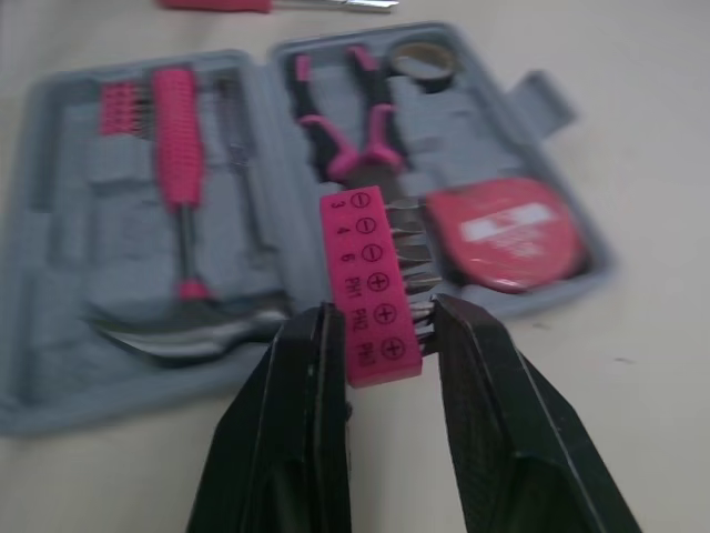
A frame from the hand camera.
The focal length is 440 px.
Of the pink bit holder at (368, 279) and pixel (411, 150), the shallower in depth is the pink bit holder at (368, 279).
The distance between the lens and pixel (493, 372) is 67 mm.
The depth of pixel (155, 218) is 201 mm.
